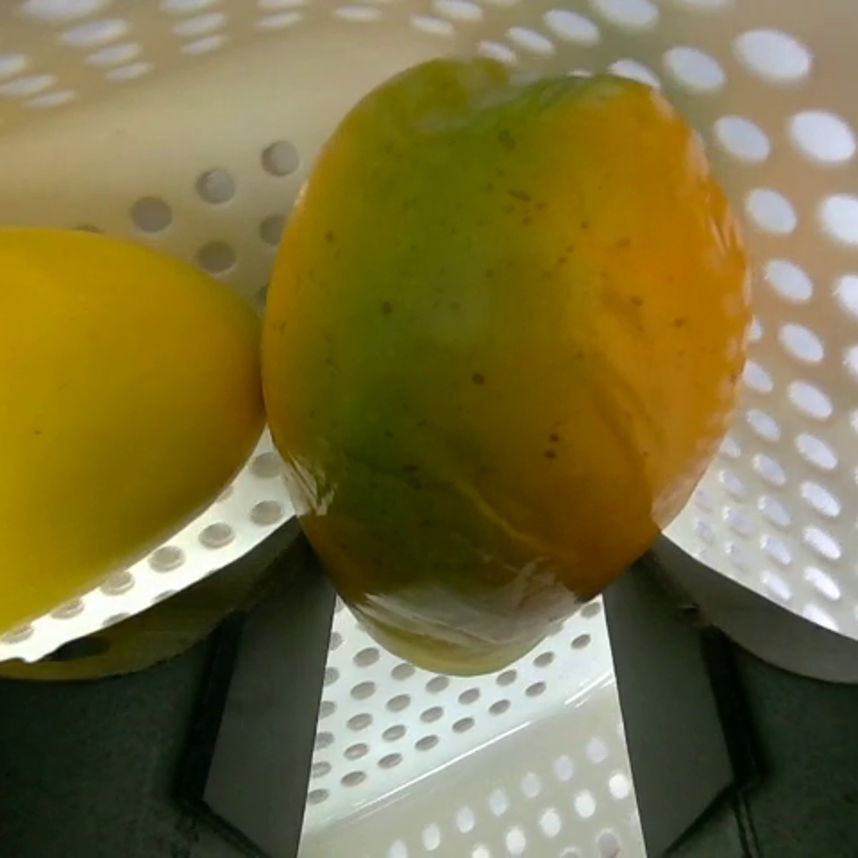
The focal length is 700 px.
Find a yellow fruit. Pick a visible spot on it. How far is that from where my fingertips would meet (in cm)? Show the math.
Where the fingertips would meet: at (474, 526), depth: about 14.9 cm
Yellow fruit: at (84, 385), depth: about 8.7 cm
Forward = object depth - fingertip depth = 8.7 - 14.9 = -6.2 cm
Right of the fingertips: about -4.8 cm
Down from the fingertips: about -2.6 cm
Total distance = sqrt(forward^2 + right^2 + down^2) = sqrt((-6.2)^2 + (-4.8)^2 + (-2.6)^2) = 8.3 cm
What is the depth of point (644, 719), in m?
0.111
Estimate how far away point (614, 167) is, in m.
0.076
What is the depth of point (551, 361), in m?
0.078
